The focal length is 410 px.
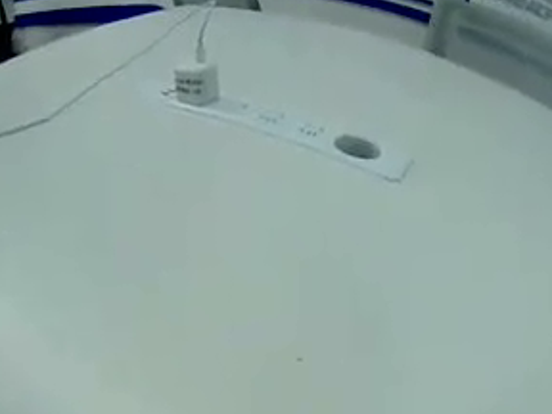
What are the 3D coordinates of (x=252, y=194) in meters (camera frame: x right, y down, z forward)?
(-0.016, -0.009, 0.279)

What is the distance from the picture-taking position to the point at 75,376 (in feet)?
0.511

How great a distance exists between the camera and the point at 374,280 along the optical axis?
8.83 inches

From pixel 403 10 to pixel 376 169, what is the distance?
1.840 metres

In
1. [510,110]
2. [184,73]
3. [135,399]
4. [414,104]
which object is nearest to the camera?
[135,399]

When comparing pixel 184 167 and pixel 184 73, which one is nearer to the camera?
pixel 184 167

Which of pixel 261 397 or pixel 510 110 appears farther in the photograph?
pixel 510 110

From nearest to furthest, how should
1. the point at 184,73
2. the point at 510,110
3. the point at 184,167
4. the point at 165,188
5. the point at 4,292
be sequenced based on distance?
the point at 4,292, the point at 165,188, the point at 184,167, the point at 184,73, the point at 510,110

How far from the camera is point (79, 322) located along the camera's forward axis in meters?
0.180

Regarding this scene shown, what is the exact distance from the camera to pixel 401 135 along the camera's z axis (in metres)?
0.392

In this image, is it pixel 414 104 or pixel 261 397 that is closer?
pixel 261 397

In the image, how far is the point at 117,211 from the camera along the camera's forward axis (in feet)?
0.834

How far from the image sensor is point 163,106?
0.399m

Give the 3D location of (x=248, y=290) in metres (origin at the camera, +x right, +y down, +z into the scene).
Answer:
(-0.014, 0.044, 0.208)

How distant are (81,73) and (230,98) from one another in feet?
0.801

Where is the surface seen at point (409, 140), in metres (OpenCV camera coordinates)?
(0.131, -0.070, 0.385)

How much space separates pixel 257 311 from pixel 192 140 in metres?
0.187

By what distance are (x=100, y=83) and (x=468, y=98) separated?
515 millimetres

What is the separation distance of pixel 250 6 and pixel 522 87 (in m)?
1.155

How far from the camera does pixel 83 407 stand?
0.144m

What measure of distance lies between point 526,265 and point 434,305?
0.348 ft

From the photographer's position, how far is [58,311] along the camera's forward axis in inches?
7.25

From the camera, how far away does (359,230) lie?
25.9 cm
